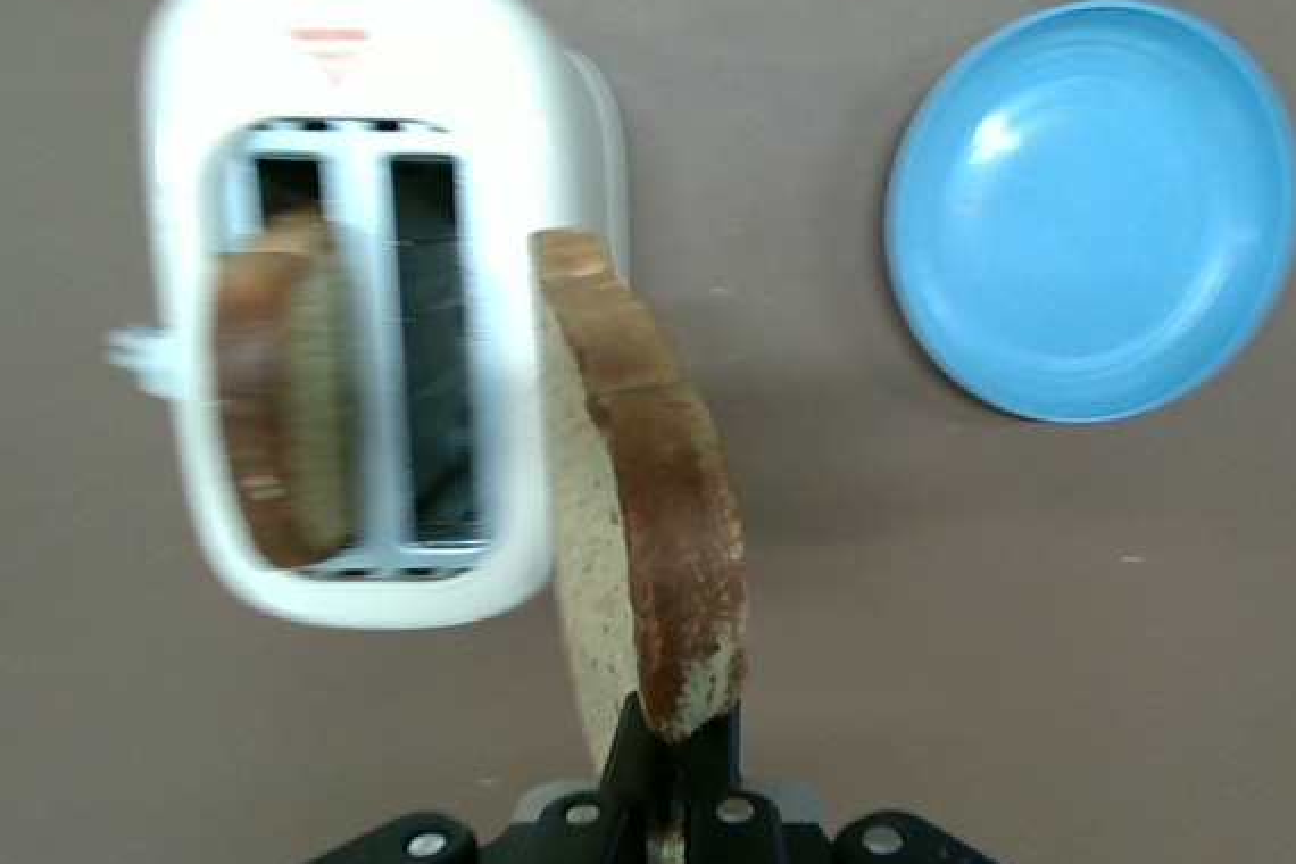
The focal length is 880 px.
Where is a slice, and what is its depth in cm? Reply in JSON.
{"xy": [649, 535], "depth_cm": 12.8}
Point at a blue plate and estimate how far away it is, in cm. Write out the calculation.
Location: (1099, 185)
Edge pixels: (1093, 3), (1093, 419)
Apparent size = 419 - 3 = 416 px
Real size: about 19.7 cm
Distance from the camera = focal length * real size / apparent size = 880 * 19.7 / 416 = 41.7 cm
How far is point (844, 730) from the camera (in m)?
0.50
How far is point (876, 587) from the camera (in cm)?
48.0
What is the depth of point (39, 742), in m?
0.47
